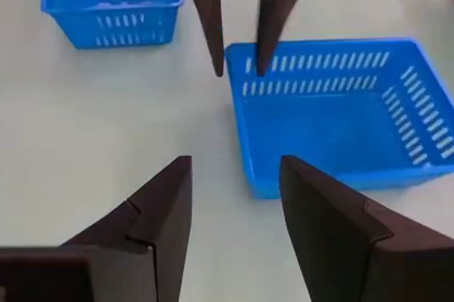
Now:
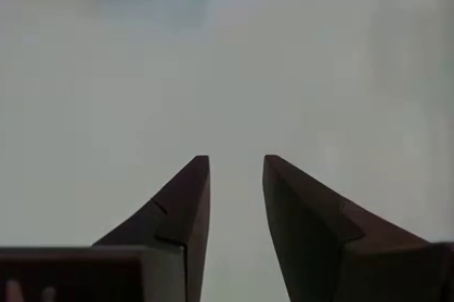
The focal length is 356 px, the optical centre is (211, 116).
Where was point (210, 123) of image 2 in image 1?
[222, 191]
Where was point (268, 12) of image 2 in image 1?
hidden
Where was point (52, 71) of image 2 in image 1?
[34, 170]
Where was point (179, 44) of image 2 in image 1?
[167, 110]
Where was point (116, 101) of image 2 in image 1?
[113, 188]
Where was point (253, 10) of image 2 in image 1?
hidden
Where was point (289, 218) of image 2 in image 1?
on the gripper
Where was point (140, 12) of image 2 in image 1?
[117, 83]
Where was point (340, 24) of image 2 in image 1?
hidden
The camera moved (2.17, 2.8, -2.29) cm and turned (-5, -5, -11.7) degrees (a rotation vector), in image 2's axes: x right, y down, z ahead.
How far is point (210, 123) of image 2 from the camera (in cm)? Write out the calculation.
Same point in image 1: (222, 191)
Lens distortion: small
With the camera's turn undone = (222, 191) rotated by (5, 5, 11.7) degrees = (240, 163)
Parallax in y = 163 - 123 = 40 px
Pixels from centre = 163 - 116 = 47 px
Depth = (focal length × move down - pixels from centre × move ahead) / parallax = (356 × 2.8 - 47 × (-2.29)) / 40 = (996.8 - (-107.63)) / 40 = 1104.43 / 40 = 27.6 cm
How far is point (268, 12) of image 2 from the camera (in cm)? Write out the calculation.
Same point in image 1: hidden, so can't triangulate
Depth ≈ 33.8 cm
